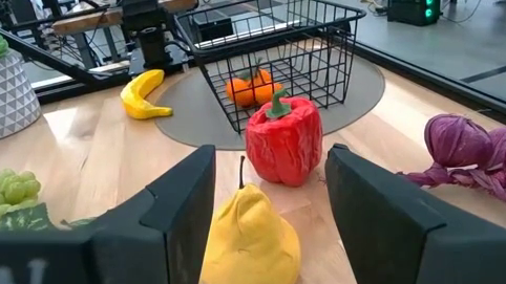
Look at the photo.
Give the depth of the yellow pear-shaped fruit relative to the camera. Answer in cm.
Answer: 21.2
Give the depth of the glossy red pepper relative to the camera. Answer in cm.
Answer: 31.1
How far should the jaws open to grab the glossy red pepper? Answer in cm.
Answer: 8.1
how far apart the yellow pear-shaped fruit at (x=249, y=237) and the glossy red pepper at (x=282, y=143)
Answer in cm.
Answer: 11.5
